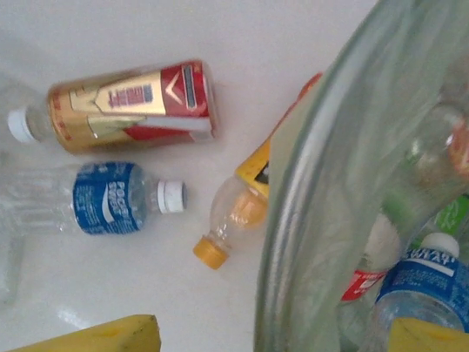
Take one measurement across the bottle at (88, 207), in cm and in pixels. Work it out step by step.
True size ≈ 6.2 cm
Edges: (88, 163), (89, 234)
Size in the image = √((89 − 88)² + (234 − 163)²) = 71 px
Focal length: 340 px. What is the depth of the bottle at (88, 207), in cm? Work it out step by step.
Depth = focal length × true size ÷ size in the image = 340 × 6.2 ÷ 71 = 29.7 cm
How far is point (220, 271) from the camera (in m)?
0.346
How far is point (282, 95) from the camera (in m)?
0.356
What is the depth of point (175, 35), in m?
0.355
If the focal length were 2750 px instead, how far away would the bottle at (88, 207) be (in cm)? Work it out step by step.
Depth = focal length × true size ÷ size in the image = 2750 × 6.2 ÷ 71 = 240.1 cm
